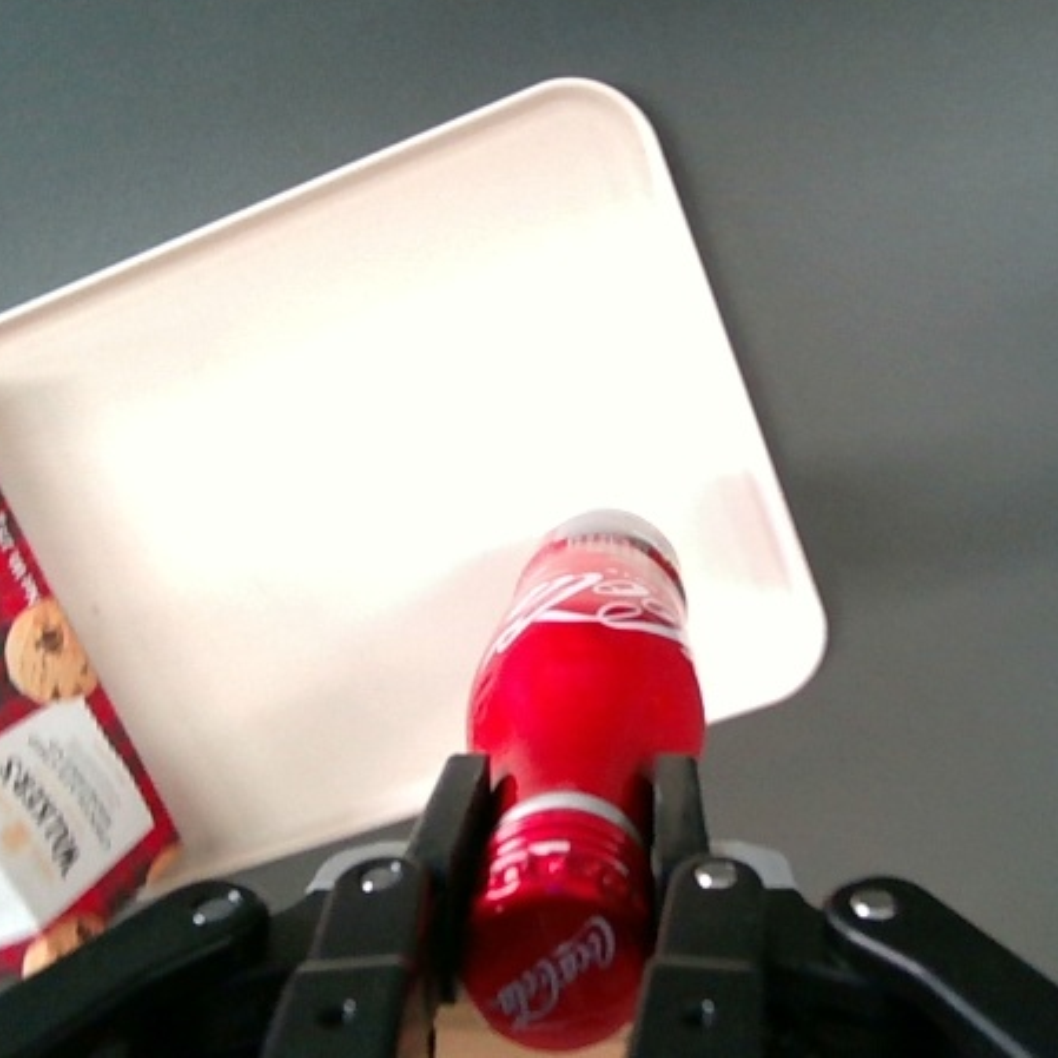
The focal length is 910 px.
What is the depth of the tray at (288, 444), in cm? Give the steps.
Real size ≈ 30.9 cm
Edges: (80, 636), (734, 360)
Size in the image = √((734 − 80)² + (636 − 360)²) = 710 px
Distance from the camera = focal length × real size ÷ size in the image = 910 × 30.9 ÷ 710 = 39.6 cm
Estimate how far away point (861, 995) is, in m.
0.094
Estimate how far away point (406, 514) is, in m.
0.381
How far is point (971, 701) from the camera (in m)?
0.385
